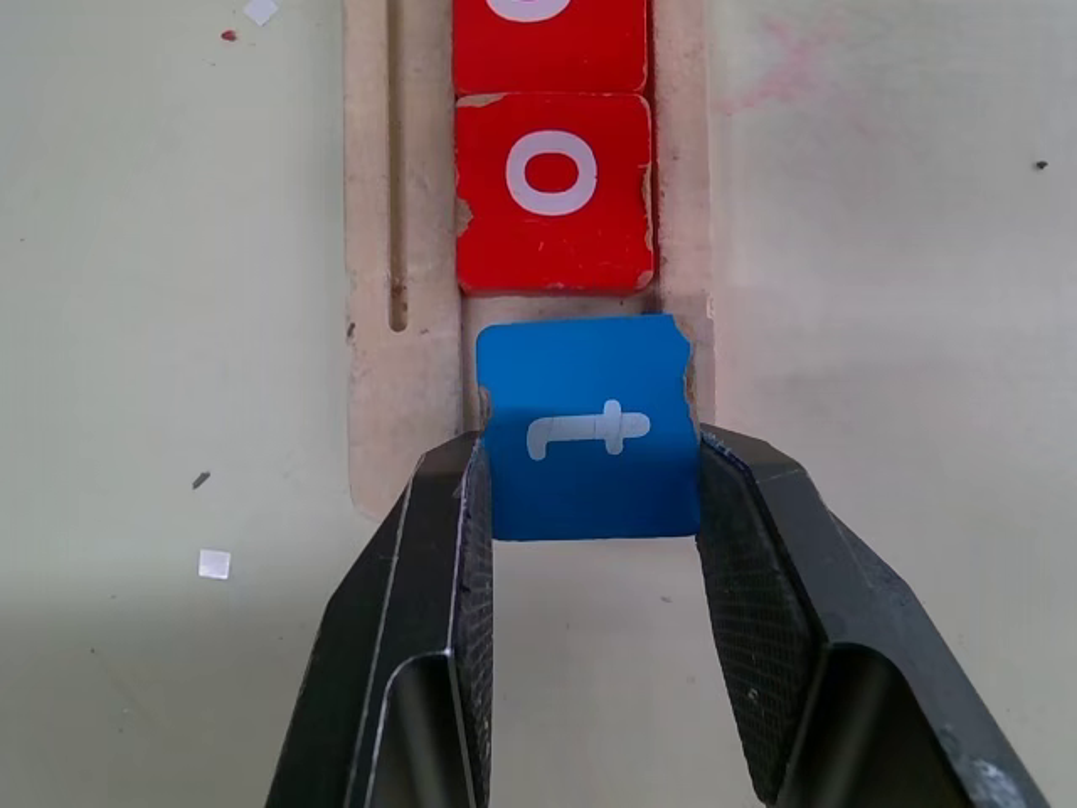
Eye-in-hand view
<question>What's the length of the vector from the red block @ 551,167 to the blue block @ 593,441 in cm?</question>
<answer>4 centimeters</answer>
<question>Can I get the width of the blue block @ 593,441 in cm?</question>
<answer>3 centimeters</answer>
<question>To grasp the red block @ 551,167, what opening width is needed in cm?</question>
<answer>3 centimeters</answer>
